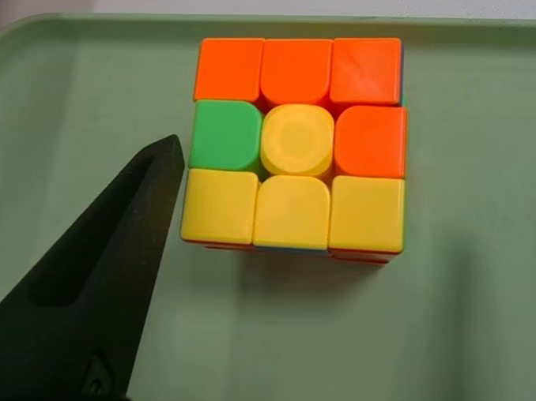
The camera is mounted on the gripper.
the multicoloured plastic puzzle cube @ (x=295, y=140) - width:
54 mm
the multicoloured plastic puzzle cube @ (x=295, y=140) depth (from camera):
129 mm
